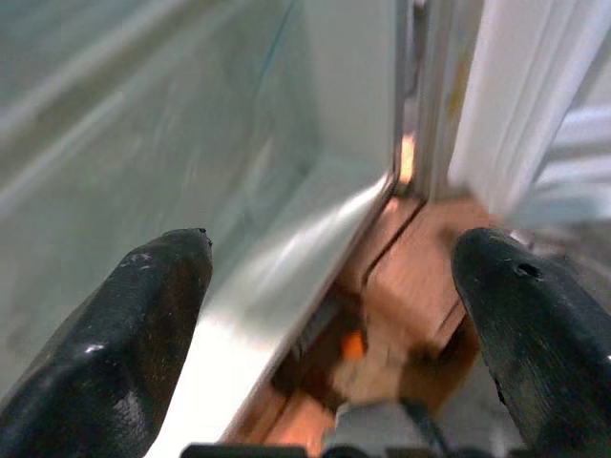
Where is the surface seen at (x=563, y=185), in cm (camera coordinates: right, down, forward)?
(18.9, -3.4, 28.6)

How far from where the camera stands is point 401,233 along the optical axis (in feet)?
1.50

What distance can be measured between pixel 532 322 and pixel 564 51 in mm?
204

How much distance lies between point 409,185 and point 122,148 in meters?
0.31

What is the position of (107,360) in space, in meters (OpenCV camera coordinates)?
(-0.030, 0.019, 0.056)

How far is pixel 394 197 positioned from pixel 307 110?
0.16 metres

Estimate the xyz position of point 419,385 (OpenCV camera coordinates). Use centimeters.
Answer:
(15.0, 21.2, 53.0)

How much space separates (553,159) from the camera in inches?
10.34

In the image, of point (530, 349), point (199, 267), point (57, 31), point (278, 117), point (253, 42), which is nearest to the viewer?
point (530, 349)

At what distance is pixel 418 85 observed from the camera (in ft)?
1.07

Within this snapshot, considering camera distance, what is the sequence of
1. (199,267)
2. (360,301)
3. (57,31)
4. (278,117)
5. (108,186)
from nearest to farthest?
(199,267)
(57,31)
(108,186)
(278,117)
(360,301)

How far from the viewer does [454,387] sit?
1.658 feet

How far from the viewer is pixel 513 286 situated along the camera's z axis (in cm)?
7.4

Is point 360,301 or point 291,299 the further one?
point 360,301

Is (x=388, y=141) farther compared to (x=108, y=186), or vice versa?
(x=388, y=141)

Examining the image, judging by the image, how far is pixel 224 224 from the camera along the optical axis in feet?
1.20

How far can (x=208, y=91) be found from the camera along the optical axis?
0.28 metres

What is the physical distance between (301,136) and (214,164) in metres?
0.12

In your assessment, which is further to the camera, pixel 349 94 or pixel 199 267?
pixel 349 94

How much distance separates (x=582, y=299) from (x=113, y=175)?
250 millimetres

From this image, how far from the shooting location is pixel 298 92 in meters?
0.37

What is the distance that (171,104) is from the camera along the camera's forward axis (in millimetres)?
254

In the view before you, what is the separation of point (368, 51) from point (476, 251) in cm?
27.7
